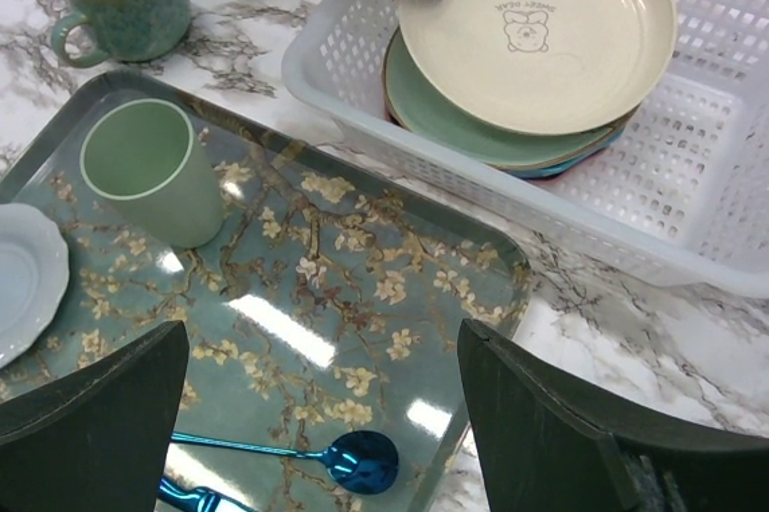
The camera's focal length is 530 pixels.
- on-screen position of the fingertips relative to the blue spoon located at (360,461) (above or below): above
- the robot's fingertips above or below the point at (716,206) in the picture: below
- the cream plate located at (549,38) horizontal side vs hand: right
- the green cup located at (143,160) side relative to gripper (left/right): left
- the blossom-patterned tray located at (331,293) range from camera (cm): 40.4
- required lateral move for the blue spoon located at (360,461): right
